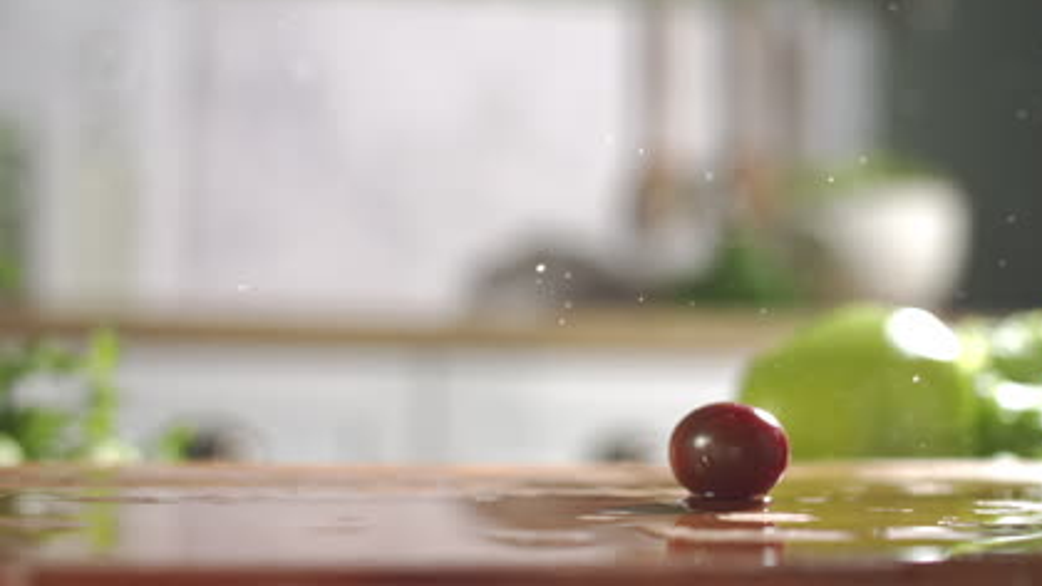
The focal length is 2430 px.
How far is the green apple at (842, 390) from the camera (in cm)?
77.1
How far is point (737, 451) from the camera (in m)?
0.54
